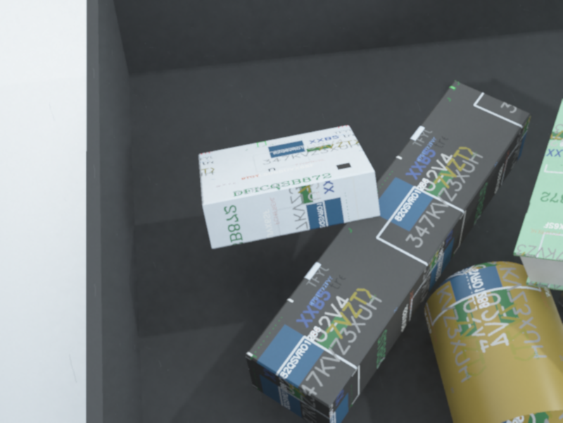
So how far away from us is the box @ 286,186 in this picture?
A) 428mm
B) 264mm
A
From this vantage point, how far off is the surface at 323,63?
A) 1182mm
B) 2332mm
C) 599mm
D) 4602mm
C
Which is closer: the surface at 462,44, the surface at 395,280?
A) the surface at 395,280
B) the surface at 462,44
A
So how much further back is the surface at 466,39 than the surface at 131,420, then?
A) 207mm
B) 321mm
A
